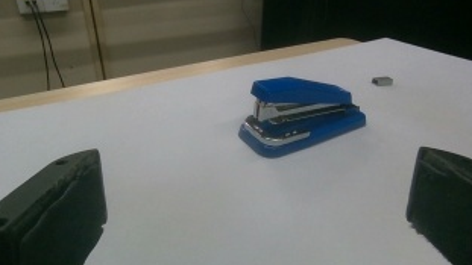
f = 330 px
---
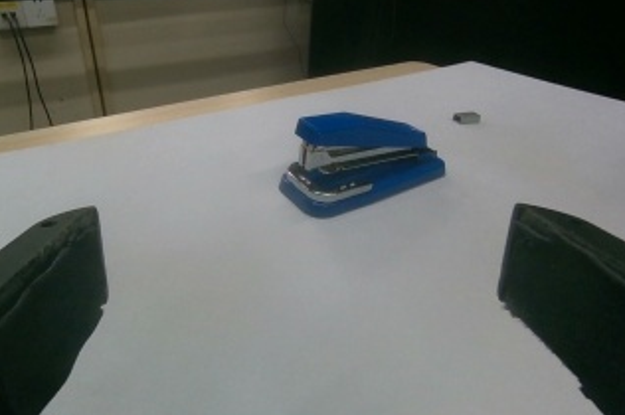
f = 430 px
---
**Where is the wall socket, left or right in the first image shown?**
left

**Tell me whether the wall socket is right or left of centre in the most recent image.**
left

